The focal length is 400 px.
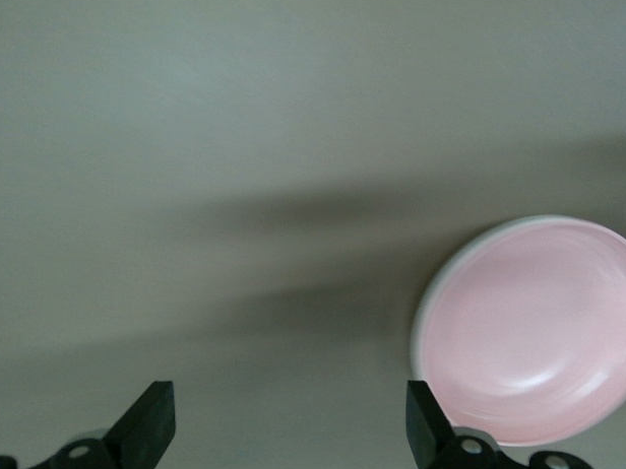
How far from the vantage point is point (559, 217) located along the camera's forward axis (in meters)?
0.293

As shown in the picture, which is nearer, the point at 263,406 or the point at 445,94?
the point at 445,94

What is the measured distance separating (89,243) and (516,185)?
32.4 cm

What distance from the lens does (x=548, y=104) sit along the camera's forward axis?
0.957 feet

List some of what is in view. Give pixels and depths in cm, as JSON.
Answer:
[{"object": "beige plate", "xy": [423, 310], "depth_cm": 30.5}]

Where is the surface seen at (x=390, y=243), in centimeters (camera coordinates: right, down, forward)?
(6.0, 0.7, 30.6)

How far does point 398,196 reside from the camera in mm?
298

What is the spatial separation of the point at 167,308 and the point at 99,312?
0.165ft

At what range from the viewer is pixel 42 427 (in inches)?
12.40

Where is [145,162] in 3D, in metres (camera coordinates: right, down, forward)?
(-0.116, -0.050, 0.274)

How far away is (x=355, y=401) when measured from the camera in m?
0.339

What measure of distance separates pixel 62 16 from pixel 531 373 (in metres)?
0.439

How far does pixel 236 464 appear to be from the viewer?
13.47 inches

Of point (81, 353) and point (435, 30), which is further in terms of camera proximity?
point (81, 353)

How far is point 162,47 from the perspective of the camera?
0.257 metres

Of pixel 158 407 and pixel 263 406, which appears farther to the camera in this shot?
pixel 263 406

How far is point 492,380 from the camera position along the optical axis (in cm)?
33.6

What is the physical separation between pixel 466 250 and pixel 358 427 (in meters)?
0.184
